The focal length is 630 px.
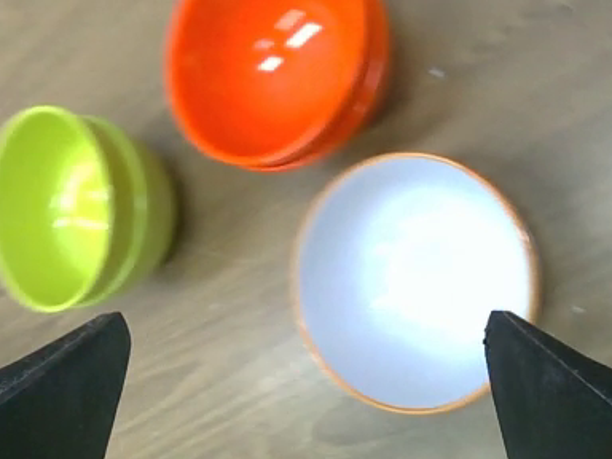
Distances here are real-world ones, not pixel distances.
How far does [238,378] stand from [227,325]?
0.105 feet

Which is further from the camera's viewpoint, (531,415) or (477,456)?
(477,456)

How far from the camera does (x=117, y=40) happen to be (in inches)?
17.09

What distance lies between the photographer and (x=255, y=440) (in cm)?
36.6

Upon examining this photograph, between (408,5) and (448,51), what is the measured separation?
0.04m

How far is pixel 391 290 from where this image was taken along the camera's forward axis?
0.998ft

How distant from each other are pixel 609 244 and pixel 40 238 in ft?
1.05

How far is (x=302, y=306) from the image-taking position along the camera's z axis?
0.29 metres

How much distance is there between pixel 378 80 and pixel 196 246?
0.17m

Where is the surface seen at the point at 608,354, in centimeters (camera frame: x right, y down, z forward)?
(13.5, 5.6, 27.2)

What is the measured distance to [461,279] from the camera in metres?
0.29

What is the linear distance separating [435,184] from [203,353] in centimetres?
18.8

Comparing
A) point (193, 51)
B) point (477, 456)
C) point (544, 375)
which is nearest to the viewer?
point (544, 375)

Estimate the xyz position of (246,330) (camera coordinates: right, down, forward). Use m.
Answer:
(-0.035, 0.060, 0.372)

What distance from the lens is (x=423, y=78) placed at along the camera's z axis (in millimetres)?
321

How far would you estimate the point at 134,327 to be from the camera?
0.42 m

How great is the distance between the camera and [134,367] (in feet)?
1.36

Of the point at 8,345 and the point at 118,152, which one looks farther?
the point at 8,345

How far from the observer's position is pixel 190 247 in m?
0.40

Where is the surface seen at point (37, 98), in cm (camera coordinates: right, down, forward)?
(-20.0, -9.8, 47.6)

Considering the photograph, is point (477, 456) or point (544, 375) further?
point (477, 456)

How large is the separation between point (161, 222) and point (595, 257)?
8.94 inches

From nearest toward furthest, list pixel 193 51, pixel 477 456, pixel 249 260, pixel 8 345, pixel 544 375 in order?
pixel 544 375 → pixel 477 456 → pixel 193 51 → pixel 249 260 → pixel 8 345
